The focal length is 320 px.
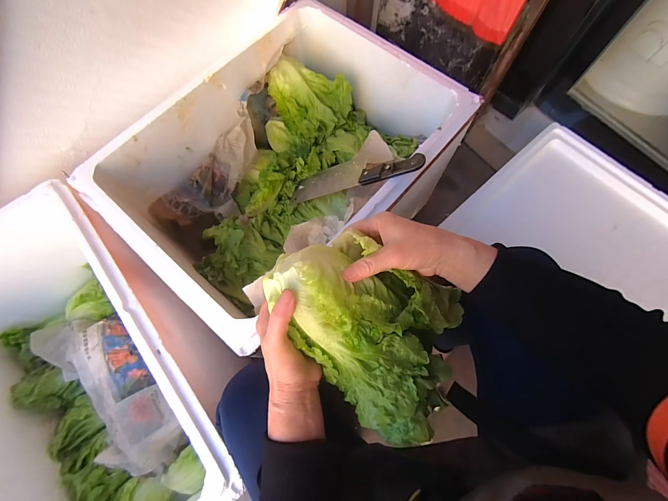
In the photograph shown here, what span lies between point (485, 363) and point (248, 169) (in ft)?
2.032

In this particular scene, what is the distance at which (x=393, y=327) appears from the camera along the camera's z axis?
0.325 meters

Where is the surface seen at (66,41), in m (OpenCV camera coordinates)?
(-0.400, -0.313, 0.475)

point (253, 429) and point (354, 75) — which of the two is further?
point (354, 75)

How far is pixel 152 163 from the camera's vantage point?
633 mm

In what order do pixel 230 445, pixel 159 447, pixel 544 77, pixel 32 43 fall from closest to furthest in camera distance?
pixel 230 445
pixel 32 43
pixel 159 447
pixel 544 77

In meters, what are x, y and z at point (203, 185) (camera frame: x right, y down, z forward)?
(-0.289, -0.143, 0.703)

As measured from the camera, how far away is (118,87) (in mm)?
576

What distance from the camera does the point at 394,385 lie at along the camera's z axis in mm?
320

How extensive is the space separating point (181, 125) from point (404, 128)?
47.8 cm

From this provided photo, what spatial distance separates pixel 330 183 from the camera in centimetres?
60.4

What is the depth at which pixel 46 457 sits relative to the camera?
0.651 metres

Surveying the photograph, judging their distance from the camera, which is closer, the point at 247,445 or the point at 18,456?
the point at 247,445

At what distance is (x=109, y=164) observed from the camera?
0.560 meters

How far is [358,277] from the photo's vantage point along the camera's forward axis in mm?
325

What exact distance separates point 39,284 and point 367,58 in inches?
34.75

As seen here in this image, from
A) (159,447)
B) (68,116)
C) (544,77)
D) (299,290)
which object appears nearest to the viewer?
(299,290)

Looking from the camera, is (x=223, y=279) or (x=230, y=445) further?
(x=223, y=279)

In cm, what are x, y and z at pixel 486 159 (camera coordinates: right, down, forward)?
(48.0, -28.8, 99.9)

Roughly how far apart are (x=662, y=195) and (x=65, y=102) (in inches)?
45.97

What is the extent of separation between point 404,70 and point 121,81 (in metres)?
0.523

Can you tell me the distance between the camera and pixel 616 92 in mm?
949

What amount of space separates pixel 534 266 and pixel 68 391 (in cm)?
95.6
